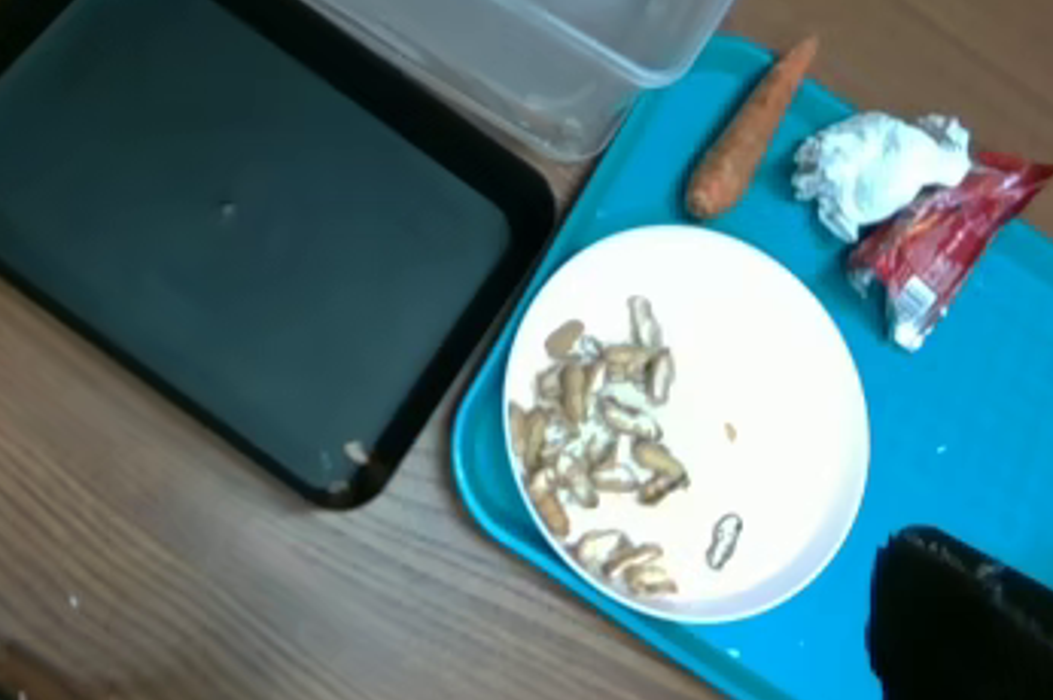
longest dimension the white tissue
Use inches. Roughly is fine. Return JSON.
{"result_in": 3}
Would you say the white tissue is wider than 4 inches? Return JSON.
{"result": false}
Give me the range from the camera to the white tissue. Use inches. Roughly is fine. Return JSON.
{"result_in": 20}
